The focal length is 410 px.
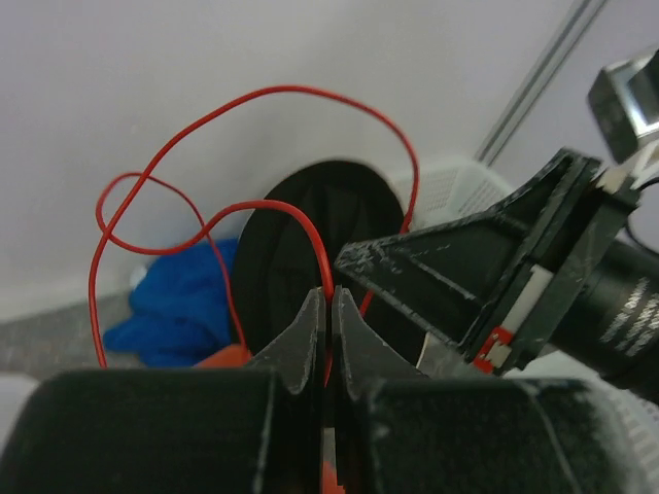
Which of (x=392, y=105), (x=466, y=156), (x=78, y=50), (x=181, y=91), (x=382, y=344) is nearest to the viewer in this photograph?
(x=382, y=344)

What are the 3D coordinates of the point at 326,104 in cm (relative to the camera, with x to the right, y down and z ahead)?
(-1.0, -16.6, 46.4)

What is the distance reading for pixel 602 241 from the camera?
0.492 ft

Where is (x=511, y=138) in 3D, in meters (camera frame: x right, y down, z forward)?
(0.307, -0.192, 0.699)

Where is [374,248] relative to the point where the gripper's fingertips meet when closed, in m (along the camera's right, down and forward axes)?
(0.022, -0.019, 0.062)

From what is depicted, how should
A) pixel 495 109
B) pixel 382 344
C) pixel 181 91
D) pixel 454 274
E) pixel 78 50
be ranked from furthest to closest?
pixel 495 109
pixel 181 91
pixel 78 50
pixel 454 274
pixel 382 344

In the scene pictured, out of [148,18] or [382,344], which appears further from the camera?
[148,18]

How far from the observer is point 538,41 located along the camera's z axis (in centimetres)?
58.1

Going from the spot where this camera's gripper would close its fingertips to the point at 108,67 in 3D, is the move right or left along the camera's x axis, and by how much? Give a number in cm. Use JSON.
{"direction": "left", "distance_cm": 17.8}

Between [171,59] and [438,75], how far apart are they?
0.34m

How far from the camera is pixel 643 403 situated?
1.872 feet

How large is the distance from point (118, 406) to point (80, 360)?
0.45 m

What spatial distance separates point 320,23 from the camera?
384 millimetres

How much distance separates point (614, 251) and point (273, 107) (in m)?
0.35

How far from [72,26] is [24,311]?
0.977 feet

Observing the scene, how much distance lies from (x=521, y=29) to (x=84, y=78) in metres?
0.53

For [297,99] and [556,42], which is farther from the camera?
[556,42]

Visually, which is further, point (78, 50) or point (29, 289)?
point (29, 289)

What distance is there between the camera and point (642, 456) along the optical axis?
523 millimetres

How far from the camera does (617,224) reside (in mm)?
149

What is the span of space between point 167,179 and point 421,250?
323 millimetres

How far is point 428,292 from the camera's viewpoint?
0.643 feet

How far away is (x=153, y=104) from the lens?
35.7 cm

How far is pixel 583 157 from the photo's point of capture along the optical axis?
6.44 inches

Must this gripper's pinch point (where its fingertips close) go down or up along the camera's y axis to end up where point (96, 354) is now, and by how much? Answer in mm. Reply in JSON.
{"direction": "down", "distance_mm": 91}

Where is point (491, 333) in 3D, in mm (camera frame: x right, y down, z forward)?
(64, 35, 165)

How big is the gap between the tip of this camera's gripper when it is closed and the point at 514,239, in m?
0.09
